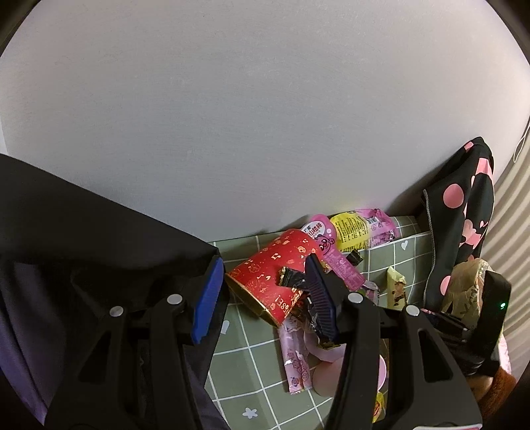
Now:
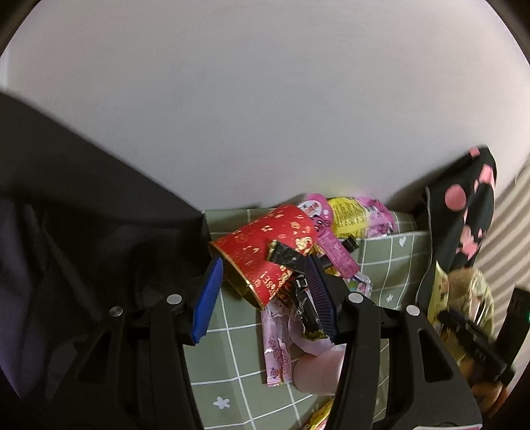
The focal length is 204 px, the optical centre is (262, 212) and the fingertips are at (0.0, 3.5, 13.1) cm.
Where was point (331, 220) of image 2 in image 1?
[334, 237]
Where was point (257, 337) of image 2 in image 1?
[277, 351]
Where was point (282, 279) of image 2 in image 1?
[294, 299]
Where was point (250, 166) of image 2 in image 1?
[255, 199]
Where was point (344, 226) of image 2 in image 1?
[348, 241]
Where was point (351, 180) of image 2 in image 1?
[354, 194]
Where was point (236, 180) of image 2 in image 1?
[243, 212]
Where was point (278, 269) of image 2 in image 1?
[290, 291]
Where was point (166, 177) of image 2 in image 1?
[177, 216]
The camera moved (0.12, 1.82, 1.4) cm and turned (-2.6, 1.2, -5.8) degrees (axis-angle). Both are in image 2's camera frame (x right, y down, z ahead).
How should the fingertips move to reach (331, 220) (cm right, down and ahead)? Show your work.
Match in image 1: (334, 237)
Lens distortion: too large to triangulate
Estimated depth ≈ 20.6 cm
Right of the camera ≈ 7.2 cm
Down from the camera ≈ 0.9 cm
From the fingertips = (right, down, depth) - fingertips = (7.2, 0.9, 20.6) - (0.0, 3.5, 13.1) = (7.2, -2.6, 7.5) cm
Between the fingers? no
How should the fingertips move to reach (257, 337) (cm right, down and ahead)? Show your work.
Match in image 1: (277, 351)
Lens distortion: too large to triangulate
Estimated depth ≈ 16.9 cm
Right of the camera ≈ -0.4 cm
Down from the camera ≈ 12.0 cm
From the fingertips = (right, down, depth) - fingertips = (-0.4, 12.0, 16.9) - (0.0, 3.5, 13.1) = (-0.4, 8.5, 3.8) cm
Between the fingers? no
